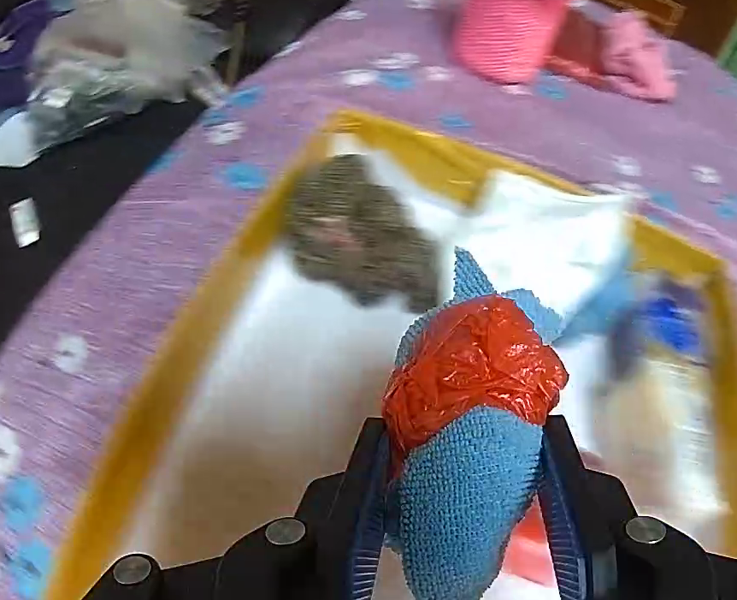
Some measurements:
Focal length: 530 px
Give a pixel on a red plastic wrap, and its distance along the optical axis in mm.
(474, 365), 114 mm
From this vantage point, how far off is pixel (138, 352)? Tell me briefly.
214 mm.
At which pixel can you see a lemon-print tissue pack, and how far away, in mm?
I don't see a lemon-print tissue pack.
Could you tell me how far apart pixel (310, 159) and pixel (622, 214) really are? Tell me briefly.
Approximately 153 mm.
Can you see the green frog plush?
No.
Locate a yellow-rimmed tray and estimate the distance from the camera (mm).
(182, 344), 191 mm
